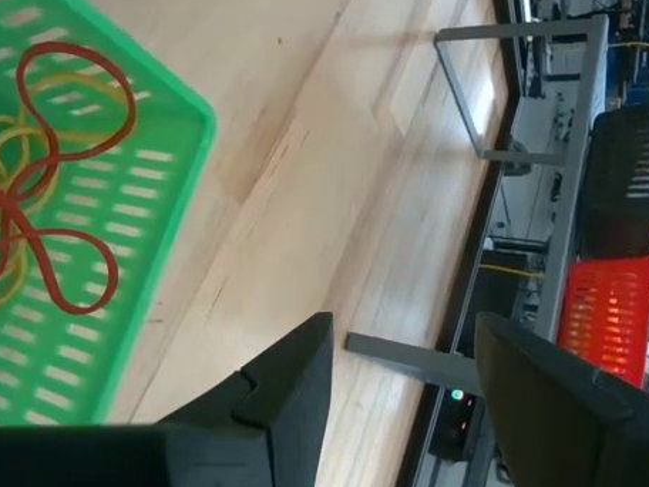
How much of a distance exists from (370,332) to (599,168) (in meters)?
0.229

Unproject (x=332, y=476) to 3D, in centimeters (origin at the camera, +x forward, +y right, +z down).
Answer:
(37.9, 0.7, 19.2)

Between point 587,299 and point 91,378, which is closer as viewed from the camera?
point 91,378

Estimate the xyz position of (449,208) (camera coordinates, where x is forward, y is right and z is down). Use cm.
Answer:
(55.0, 15.2, -4.2)

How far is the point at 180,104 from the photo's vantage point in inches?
6.21

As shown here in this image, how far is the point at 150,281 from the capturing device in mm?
153

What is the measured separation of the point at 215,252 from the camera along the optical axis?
9.89 inches

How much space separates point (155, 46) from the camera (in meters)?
0.210

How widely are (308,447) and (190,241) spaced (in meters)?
0.174

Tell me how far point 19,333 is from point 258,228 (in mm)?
135

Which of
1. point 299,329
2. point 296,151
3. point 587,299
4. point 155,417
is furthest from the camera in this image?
point 587,299

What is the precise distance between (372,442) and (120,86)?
0.386 m

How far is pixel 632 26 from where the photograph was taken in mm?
3407

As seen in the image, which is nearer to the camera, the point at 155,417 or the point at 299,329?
the point at 299,329

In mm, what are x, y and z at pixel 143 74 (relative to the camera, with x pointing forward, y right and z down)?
(147, -54, -51)

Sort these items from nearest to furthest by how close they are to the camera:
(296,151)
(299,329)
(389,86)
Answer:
(299,329) < (296,151) < (389,86)

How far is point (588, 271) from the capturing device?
33.9cm

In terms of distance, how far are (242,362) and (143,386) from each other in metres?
0.066

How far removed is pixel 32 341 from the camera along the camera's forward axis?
16.1 cm

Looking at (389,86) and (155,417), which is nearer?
(155,417)

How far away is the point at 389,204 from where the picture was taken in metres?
0.412

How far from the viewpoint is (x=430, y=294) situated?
525 mm

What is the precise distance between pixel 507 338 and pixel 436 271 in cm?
45.9
